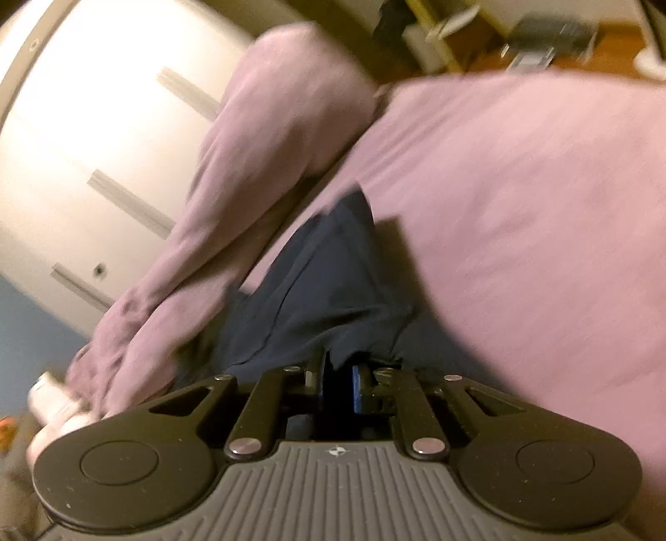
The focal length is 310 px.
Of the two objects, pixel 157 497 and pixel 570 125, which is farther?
pixel 570 125

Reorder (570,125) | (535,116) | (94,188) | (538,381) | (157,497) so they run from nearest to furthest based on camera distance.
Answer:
(157,497)
(538,381)
(570,125)
(535,116)
(94,188)

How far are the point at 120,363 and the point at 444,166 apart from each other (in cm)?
80.2

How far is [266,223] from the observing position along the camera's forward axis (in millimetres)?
527

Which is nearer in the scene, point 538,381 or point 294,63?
point 538,381

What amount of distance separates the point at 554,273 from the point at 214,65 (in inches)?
81.49

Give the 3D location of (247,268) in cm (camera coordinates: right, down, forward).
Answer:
(-16.0, -2.6, 53.9)

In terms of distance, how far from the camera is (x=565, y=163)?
0.150 meters

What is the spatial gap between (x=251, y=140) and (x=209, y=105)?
1.580m

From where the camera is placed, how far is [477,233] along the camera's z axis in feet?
0.620

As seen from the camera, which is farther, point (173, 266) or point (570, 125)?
point (173, 266)

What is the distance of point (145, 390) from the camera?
1.874 ft

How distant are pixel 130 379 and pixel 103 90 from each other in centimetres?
190.2

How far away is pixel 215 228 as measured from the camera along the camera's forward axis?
19.30 inches

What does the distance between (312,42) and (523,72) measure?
391 mm

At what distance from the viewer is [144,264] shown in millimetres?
1854

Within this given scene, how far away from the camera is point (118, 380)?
582 mm

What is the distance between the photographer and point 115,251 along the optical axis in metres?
1.738

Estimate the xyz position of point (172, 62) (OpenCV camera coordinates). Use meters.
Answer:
(-1.014, -1.358, 1.354)

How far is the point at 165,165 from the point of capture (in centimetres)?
164.2

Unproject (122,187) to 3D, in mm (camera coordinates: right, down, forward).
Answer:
(-1391, -620, 1592)

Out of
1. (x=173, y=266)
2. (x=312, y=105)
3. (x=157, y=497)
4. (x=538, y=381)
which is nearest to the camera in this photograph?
(x=157, y=497)

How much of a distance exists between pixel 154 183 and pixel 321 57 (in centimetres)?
169.2
